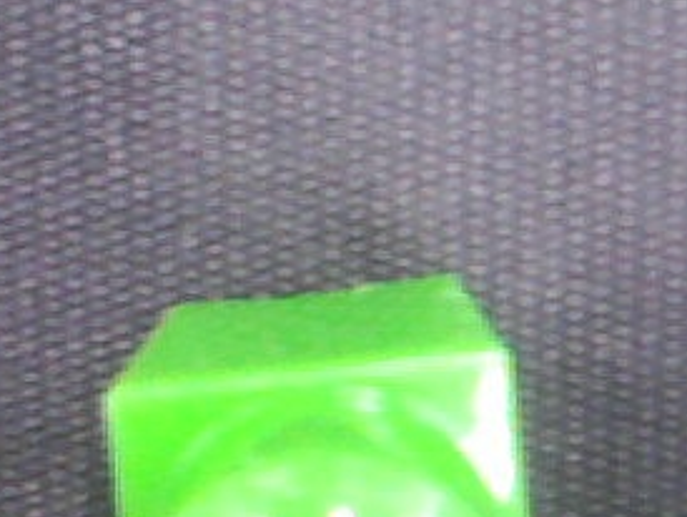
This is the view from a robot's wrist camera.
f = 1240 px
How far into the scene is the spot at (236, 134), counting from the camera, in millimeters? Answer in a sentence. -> The estimated depth of the spot at (236, 134) from the camera is 147 mm.
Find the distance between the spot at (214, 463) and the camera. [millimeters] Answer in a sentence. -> The distance between the lens and the spot at (214, 463) is 89 mm.
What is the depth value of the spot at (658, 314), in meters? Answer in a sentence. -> The z-distance from the camera to the spot at (658, 314) is 0.158 m.
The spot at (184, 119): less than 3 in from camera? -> No.
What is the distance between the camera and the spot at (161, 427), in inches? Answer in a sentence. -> The spot at (161, 427) is at a depth of 3.6 in.
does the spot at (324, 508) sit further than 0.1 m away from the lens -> No.
